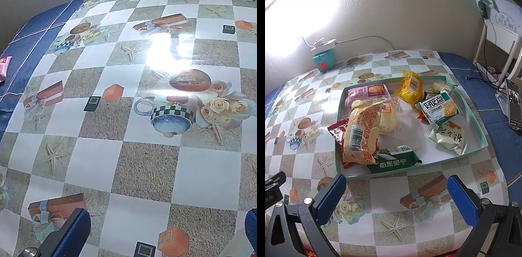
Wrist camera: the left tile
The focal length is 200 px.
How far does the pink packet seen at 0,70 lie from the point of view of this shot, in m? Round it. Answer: Its depth is about 0.43 metres.
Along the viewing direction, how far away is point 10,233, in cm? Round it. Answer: It's 24 centimetres away.
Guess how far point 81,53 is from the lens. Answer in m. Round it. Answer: 0.36 metres from the camera.
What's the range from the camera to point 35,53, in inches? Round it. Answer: 17 inches.
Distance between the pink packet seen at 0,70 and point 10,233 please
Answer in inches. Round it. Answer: That's roughly 15 inches.
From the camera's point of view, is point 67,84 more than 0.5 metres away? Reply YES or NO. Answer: NO
